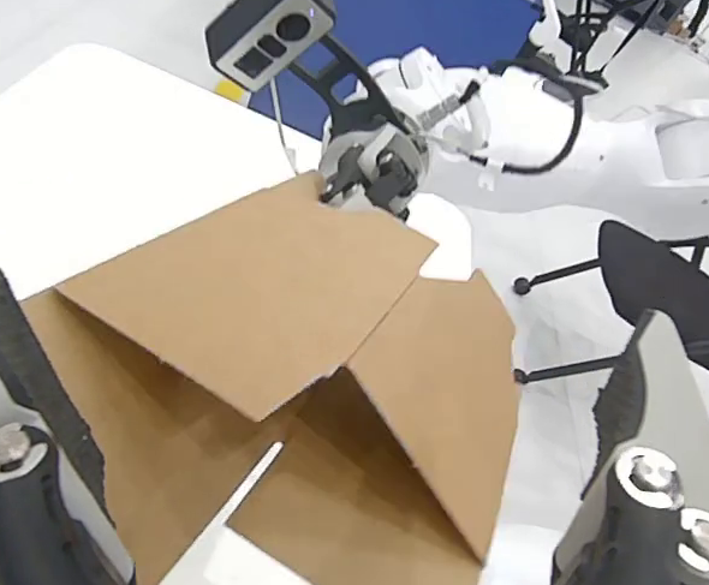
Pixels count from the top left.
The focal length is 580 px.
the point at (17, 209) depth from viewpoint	52 cm
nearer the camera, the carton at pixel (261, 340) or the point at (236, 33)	The carton at pixel (261, 340)
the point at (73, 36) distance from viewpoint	197 cm
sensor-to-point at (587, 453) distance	163 cm
